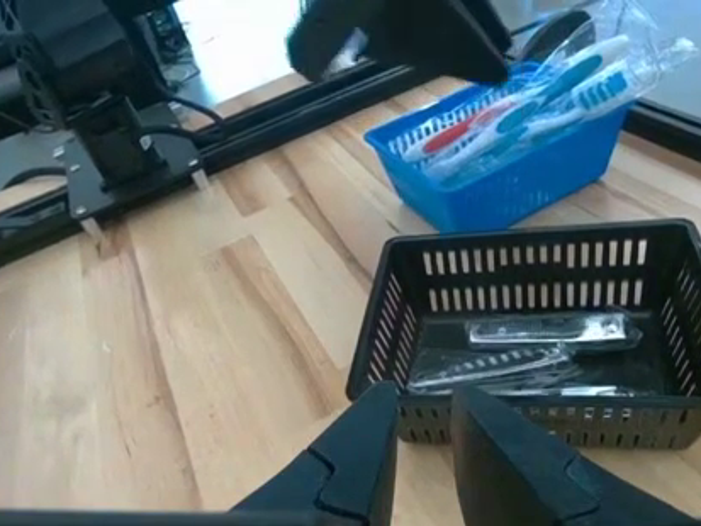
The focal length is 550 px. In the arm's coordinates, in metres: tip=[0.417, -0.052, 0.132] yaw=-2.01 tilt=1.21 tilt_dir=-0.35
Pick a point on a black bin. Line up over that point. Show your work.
Black bin: pixel (555, 340)
Going straight down, the gripper lands: below the picture
Gap right in the picture ≈ 0.051 m
Gap up in the picture ≈ 0.133 m
Picture right, in the arm's axes = (cos(yaw), sin(yaw)) = (cos(-2.01), sin(-2.01)) = (-0.425, -0.905)
Picture up, in the arm's axes = (-sin(yaw), cos(yaw)) = (0.905, -0.425)
Move = gap right × picture right + gap up × picture up = 0.051 × (-0.425, -0.905) + 0.133 × (0.905, -0.425) = (0.099, -0.103) m
Goal = tip + move = (0.417, -0.052) + (0.099, -0.103) = (0.516, -0.155) m
Distance to move = √(0.099² + (-0.103)²) = 0.143 m
Already lined up (within 0.02 m)? 0.143 ≥ 0.02, so no
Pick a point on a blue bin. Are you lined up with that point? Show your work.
Blue bin: pixel (523, 162)
Going straight down, the gripper lands: below the picture
Gap right in the picture ≈ 0.057 m
Gap up in the picture ≈ 0.247 m
Picture right, in the arm's axes = (cos(yaw), sin(yaw)) = (cos(-2.01), sin(-2.01)) = (-0.425, -0.905)
Picture up, in the arm's axes = (-sin(yaw), cos(yaw)) = (0.905, -0.425)
Move = gap right × picture right + gap up × picture up = 0.057 × (-0.425, -0.905) + 0.247 × (0.905, -0.425) = (0.199, -0.157) m
Goal = tip + move = (0.417, -0.052) + (0.199, -0.157) = (0.616, -0.209) m
Distance to move = √(0.199² + (-0.157)²) = 0.253 m
Lined up (within 0.02 m)? 0.253 ≥ 0.02, so no
